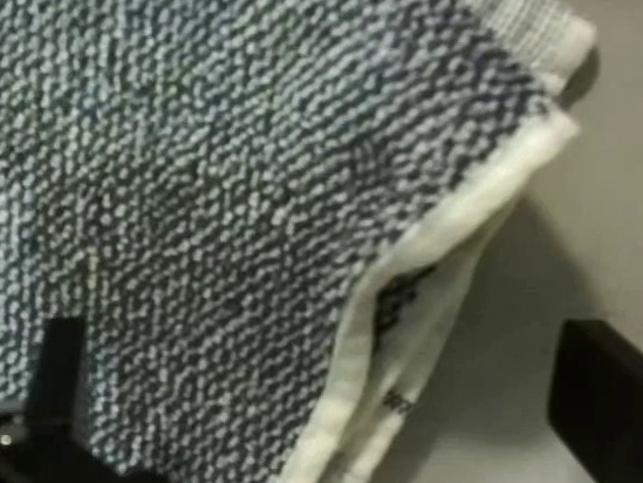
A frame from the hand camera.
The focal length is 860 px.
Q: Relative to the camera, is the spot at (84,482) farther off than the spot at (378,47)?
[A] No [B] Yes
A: A
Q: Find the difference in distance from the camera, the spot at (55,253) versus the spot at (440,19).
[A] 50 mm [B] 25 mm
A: B
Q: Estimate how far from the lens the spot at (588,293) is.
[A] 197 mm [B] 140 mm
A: A
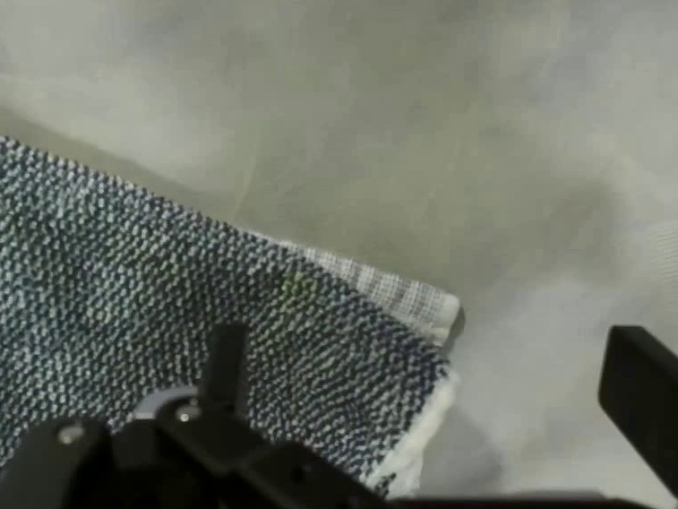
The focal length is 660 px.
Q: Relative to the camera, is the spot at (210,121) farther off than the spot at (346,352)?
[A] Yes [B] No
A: A
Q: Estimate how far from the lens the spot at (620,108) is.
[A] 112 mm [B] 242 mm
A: B
